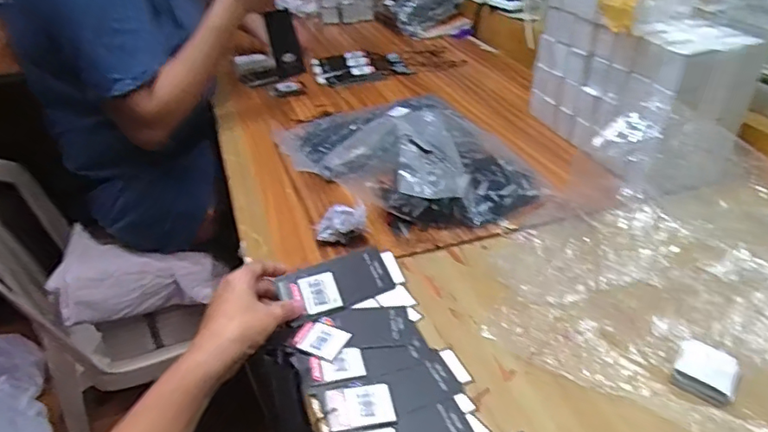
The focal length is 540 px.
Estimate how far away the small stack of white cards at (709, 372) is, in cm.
42.9
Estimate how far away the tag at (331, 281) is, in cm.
50.5
